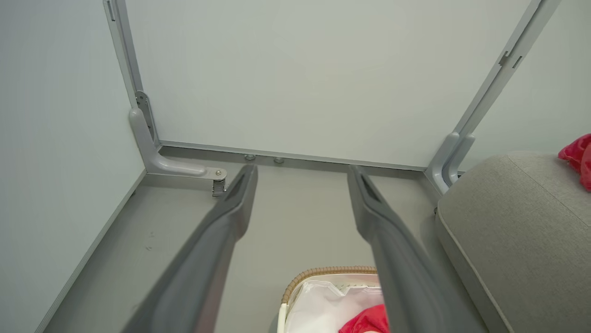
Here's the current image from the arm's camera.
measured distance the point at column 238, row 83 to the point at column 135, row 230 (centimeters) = 49.3
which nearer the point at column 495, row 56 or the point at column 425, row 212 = point at column 495, row 56
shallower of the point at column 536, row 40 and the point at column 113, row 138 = point at column 113, row 138
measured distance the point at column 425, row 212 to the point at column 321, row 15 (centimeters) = 70.9
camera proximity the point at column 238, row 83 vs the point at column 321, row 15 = point at column 321, row 15
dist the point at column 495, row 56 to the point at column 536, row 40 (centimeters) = 11.5
